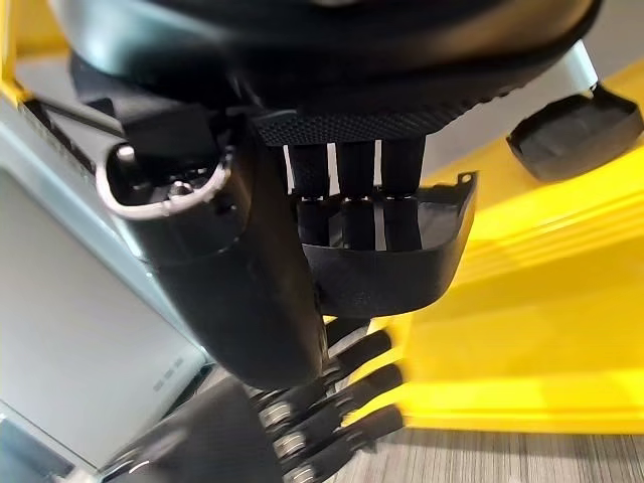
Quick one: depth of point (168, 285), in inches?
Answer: 2.4
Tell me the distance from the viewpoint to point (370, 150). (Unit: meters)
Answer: 0.124
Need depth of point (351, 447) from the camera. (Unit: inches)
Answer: 7.8
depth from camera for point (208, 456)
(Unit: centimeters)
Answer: 17.3
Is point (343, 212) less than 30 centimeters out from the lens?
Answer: yes
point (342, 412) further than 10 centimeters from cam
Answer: yes
